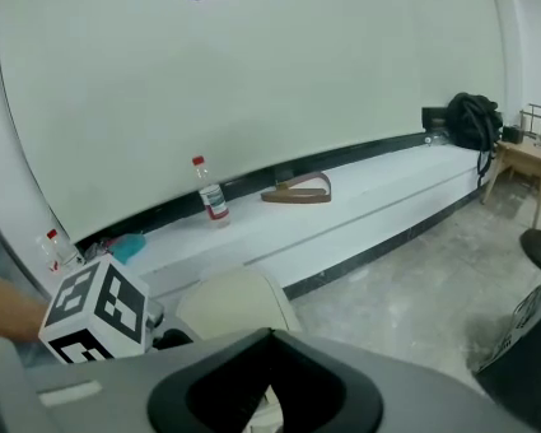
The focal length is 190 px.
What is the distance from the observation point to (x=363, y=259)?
0.800 m

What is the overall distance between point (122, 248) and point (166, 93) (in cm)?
55.5

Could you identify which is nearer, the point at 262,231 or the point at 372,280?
the point at 262,231

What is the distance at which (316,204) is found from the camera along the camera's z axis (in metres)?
0.620

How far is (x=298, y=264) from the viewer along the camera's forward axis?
675 millimetres

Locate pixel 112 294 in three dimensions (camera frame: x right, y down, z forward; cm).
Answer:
(-13.9, 6.6, 13.3)

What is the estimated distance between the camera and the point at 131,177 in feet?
1.873

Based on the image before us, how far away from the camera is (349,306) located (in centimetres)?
67.1

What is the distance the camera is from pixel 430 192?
0.774 meters

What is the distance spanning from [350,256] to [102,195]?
98.2 centimetres

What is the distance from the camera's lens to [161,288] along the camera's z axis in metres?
0.535

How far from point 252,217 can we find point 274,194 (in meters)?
0.126

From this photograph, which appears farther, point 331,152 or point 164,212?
point 331,152

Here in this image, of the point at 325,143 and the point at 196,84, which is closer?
the point at 196,84

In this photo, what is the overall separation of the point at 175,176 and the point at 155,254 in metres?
0.270

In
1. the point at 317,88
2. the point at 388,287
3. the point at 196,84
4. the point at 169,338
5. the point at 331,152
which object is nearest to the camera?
the point at 169,338

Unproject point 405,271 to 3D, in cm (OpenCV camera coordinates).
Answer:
(60.5, 23.7, 73.1)

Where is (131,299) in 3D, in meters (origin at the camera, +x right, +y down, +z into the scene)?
(-0.132, 0.076, 0.149)

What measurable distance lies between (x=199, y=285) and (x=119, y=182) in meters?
0.485

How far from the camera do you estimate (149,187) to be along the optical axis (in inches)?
23.78

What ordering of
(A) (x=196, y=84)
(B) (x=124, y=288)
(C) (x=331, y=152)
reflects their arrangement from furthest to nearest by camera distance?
(C) (x=331, y=152)
(A) (x=196, y=84)
(B) (x=124, y=288)

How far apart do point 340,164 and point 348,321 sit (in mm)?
696

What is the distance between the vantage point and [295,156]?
2.343ft
